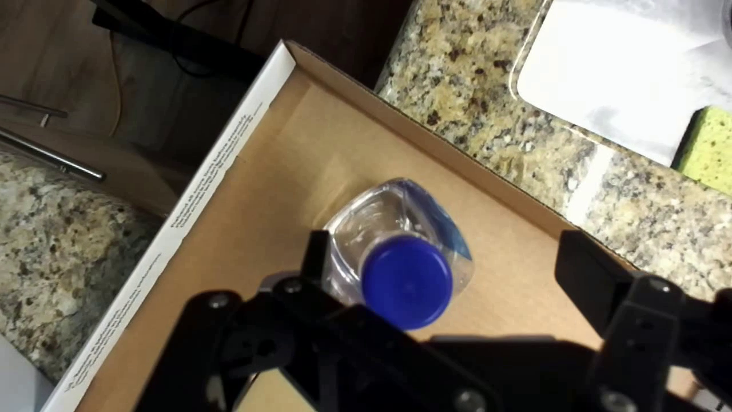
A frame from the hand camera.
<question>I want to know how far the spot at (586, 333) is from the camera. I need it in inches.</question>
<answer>12.6 in</answer>
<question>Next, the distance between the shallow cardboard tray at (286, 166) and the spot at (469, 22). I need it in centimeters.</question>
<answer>17.5 cm</answer>
